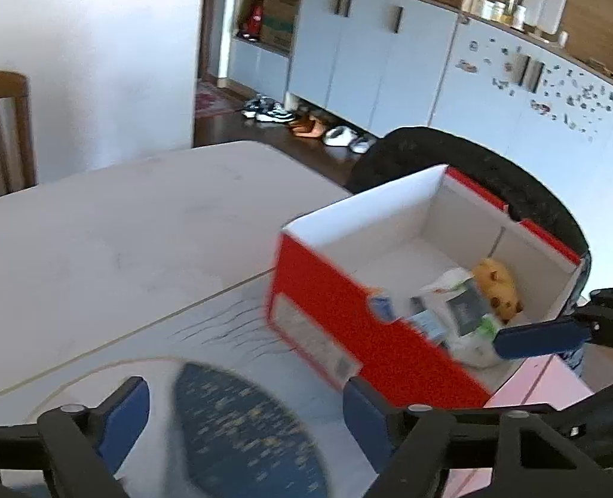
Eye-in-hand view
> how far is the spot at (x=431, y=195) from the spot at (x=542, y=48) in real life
156.2 centimeters
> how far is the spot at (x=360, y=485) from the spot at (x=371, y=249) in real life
26.8 centimeters
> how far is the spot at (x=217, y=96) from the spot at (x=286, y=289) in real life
291.1 centimeters
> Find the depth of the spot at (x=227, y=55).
300.9 centimeters
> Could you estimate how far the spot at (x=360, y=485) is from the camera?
30.7 centimeters
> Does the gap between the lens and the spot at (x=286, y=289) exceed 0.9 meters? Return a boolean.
False
